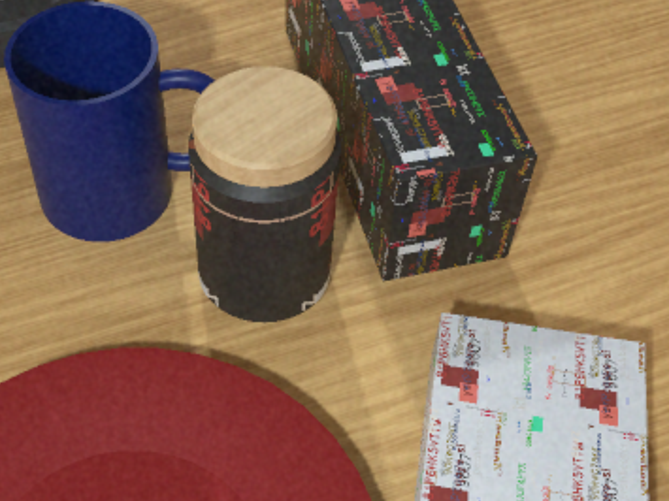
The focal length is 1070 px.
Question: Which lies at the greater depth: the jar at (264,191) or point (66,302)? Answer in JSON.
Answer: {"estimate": "point (66,302)"}

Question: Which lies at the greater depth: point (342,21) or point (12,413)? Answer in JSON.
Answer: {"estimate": "point (342,21)"}

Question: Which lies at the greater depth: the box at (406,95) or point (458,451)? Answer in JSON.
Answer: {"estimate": "box at (406,95)"}

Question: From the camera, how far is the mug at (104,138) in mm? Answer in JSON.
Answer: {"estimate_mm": 514}

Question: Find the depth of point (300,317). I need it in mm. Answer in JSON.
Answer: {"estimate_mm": 549}

